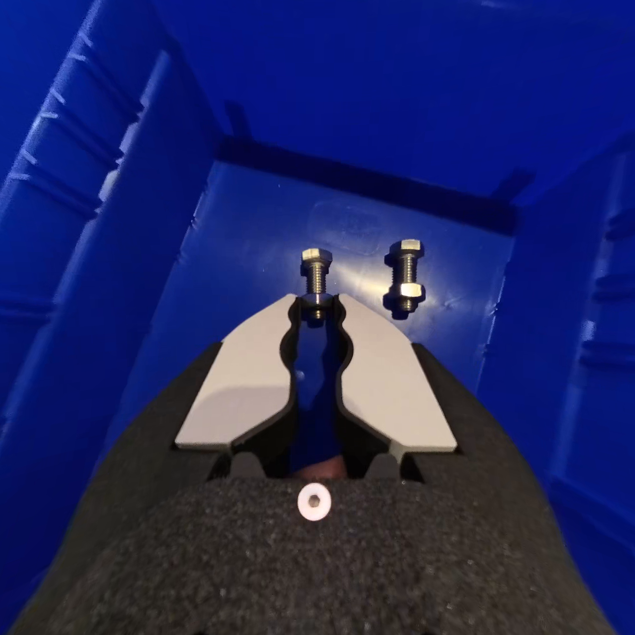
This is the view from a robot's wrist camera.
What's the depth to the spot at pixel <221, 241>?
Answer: roughly 16.1 centimeters
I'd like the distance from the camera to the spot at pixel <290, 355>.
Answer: roughly 10.5 centimeters
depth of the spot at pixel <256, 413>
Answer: roughly 7.0 centimeters
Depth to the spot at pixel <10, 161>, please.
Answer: roughly 8.5 centimeters
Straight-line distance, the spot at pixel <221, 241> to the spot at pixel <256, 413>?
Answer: roughly 12.3 centimeters
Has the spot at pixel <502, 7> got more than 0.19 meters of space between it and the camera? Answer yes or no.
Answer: no
